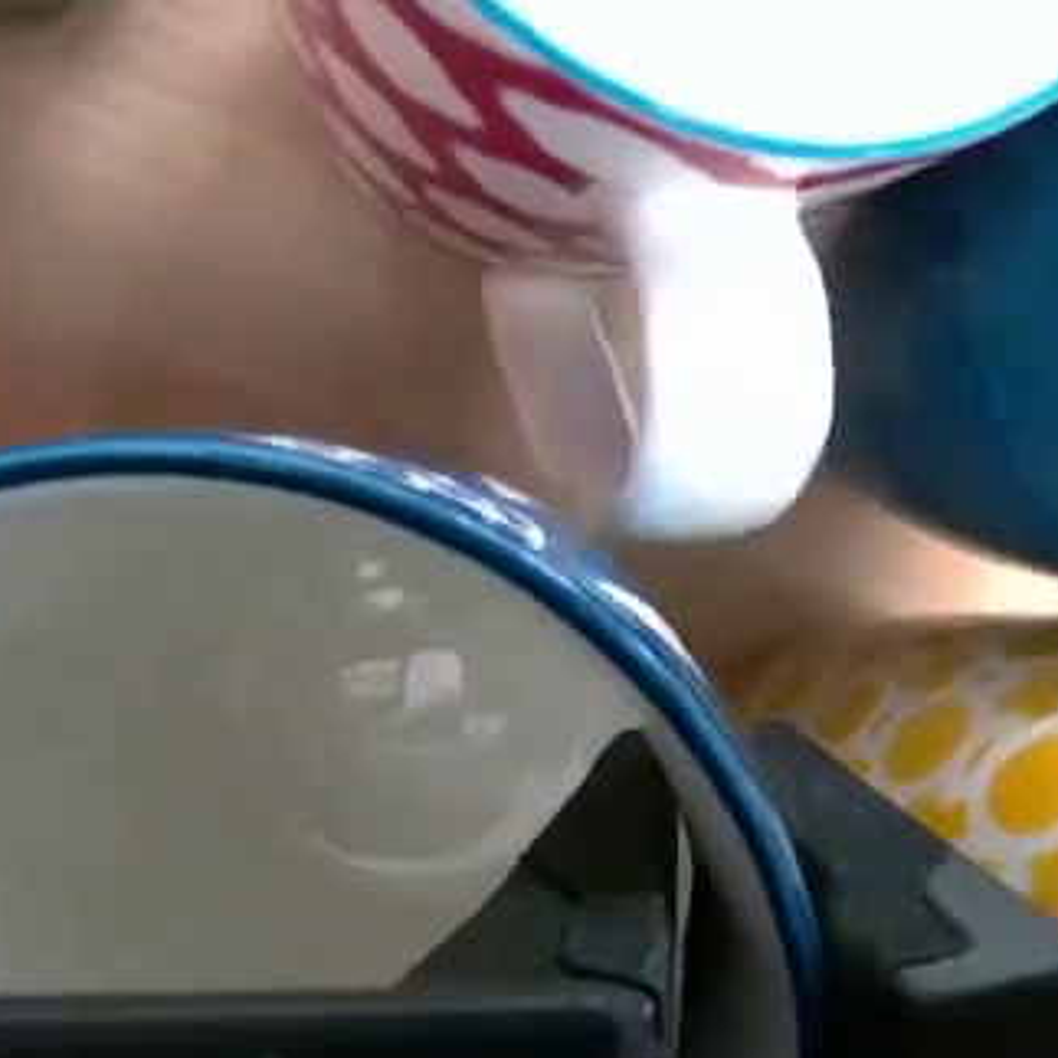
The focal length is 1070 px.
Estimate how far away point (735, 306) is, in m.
0.09
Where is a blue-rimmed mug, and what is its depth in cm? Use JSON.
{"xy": [604, 142], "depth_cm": 8.3}
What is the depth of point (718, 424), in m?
0.09
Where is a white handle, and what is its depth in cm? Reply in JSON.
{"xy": [676, 424], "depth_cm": 8.8}
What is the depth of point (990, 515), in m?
0.14
